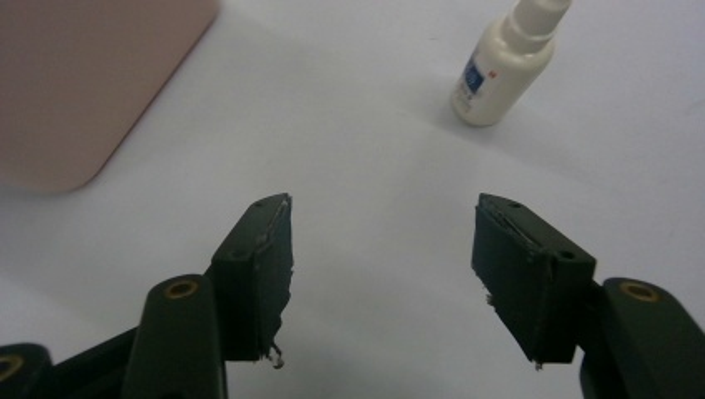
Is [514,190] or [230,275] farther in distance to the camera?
[514,190]

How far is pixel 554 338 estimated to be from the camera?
7.0 cm

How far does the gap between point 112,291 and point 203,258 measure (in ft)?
0.144

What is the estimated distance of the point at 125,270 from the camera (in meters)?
0.171

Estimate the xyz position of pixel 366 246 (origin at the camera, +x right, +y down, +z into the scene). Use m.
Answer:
(0.007, 0.023, 0.177)

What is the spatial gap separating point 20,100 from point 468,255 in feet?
0.638

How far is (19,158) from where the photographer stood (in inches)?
5.57

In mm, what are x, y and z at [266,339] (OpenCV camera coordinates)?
(-17, 29, 73)

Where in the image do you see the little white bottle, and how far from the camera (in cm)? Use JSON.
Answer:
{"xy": [501, 70], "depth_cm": 15.3}

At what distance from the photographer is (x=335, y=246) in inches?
6.97

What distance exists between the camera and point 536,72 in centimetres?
15.2

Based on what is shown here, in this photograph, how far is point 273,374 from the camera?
0.161 meters

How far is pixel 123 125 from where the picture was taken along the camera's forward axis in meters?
0.181

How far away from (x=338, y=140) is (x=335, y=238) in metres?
0.052

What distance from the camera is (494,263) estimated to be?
0.085 meters

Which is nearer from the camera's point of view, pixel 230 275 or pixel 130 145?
pixel 230 275

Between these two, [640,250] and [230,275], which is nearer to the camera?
[230,275]

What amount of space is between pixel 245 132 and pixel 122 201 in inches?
2.76
